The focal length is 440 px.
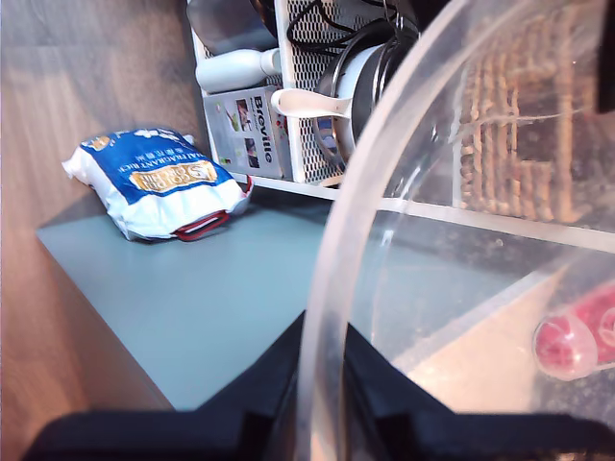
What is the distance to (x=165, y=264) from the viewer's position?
68.9 centimetres

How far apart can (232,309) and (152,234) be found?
34.4cm

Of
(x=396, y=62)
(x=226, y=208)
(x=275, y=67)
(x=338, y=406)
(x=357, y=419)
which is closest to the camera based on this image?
(x=357, y=419)

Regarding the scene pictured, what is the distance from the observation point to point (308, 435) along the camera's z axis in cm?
10.3

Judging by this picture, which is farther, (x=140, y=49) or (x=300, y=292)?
(x=140, y=49)

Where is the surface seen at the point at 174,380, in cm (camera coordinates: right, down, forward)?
(-12.3, 13.3, 38.8)

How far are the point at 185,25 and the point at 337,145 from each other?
25.99 inches

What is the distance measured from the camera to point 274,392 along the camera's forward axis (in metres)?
0.085

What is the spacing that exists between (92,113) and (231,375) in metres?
0.852

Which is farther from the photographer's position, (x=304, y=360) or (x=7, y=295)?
(x=7, y=295)

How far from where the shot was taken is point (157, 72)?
1073 mm

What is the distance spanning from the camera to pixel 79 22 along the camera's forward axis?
0.957 meters

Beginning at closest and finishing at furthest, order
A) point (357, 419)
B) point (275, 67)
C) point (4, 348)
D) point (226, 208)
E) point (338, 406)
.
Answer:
point (357, 419), point (338, 406), point (275, 67), point (226, 208), point (4, 348)

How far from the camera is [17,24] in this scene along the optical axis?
0.890 m

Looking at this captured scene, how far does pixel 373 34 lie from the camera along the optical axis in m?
0.662

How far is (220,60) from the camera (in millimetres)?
892

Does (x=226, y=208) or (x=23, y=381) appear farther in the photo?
(x=23, y=381)

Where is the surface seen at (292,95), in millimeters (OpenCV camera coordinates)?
(-26, -170, 548)

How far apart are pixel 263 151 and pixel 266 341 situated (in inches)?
19.72

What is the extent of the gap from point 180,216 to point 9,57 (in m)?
0.502

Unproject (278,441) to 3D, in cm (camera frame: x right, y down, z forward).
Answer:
(-0.6, 3.7, 7.7)

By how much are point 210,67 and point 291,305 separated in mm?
623

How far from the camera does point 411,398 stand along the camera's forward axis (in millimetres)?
82
